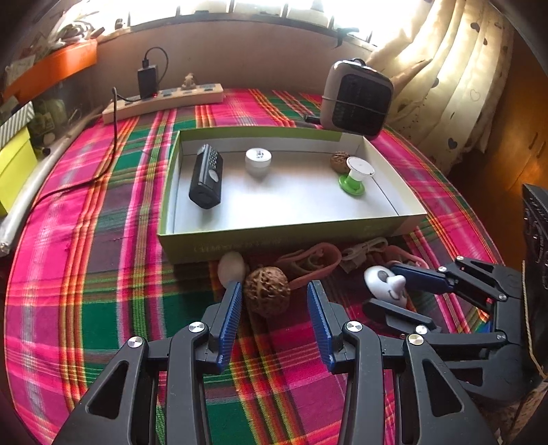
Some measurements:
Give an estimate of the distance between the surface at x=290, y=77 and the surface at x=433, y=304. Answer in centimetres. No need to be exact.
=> I'd say 60 cm.
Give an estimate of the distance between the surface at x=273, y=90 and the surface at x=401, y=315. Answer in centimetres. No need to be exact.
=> I'd say 55 cm.
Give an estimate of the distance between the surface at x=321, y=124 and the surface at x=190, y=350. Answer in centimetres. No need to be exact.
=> I'd say 36 cm.
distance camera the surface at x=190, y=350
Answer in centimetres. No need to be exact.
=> About 6 cm from the camera.
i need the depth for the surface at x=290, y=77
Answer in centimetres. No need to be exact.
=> Approximately 47 cm.
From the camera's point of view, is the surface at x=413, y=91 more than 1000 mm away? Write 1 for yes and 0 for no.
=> 0
